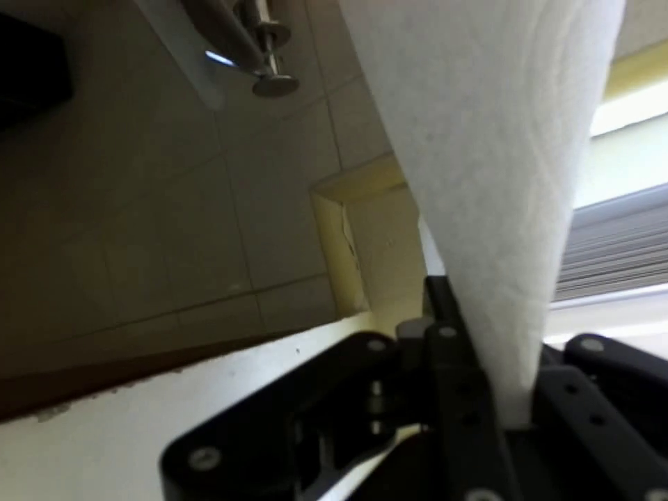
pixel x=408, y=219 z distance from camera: 311 mm
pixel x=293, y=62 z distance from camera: 342 mm
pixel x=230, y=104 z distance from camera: 388 mm
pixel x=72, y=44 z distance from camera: 536 mm
